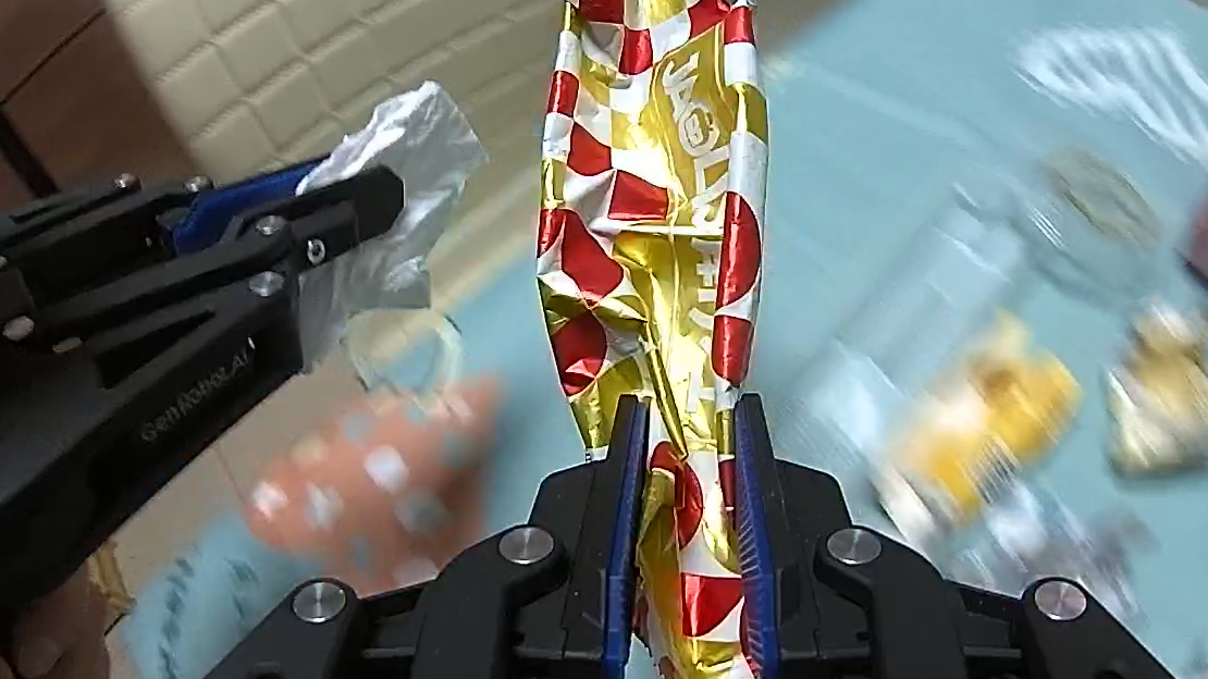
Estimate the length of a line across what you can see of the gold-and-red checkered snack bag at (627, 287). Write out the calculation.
Physical size: about 4.4 cm
Edges: (537, 288), (761, 286)
Size in pixels = sqrt((761 - 537)^2 + (288 - 286)^2) = 224 px
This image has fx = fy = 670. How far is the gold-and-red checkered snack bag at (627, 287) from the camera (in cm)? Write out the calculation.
Depth = focal length * physical size / size in pixels = 670 * 4.4 / 224 = 13.2 cm
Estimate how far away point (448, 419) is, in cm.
26.8
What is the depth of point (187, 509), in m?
1.045
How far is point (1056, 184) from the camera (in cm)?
30.2
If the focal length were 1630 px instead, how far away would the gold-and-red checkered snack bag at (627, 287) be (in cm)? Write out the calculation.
Depth = focal length * physical size / size in pixels = 1630 * 4.4 / 224 = 32.0 cm
